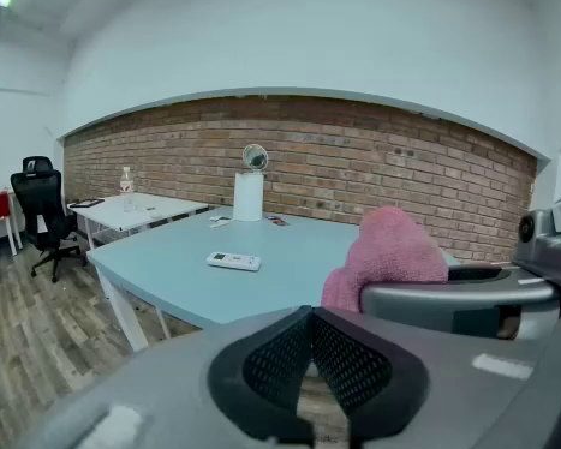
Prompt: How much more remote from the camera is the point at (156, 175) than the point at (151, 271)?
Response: Looks like 34.6 inches.

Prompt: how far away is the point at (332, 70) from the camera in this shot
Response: Roughly 26.2 inches from the viewpoint.

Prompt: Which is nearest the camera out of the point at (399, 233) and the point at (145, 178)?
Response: It looks like the point at (399, 233) is nearer.

